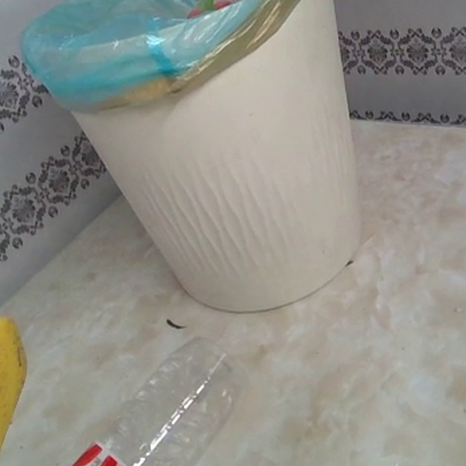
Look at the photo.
Input: Along the direction of approach, how far does the bin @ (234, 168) lie ahead of the tips? Report lengths in centimeters.
Output: 29.6
Input: how far left or right do the fingers have to go to be in line with the bin
Report lengths in centimeters. Count right as positive.
Output: -3.9
